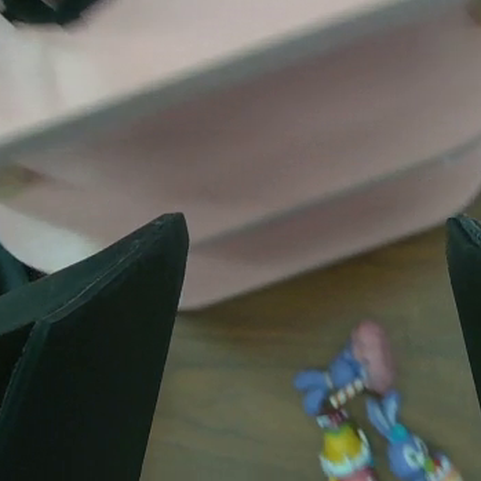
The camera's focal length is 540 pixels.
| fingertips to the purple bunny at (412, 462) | 35.4 centimetres. |
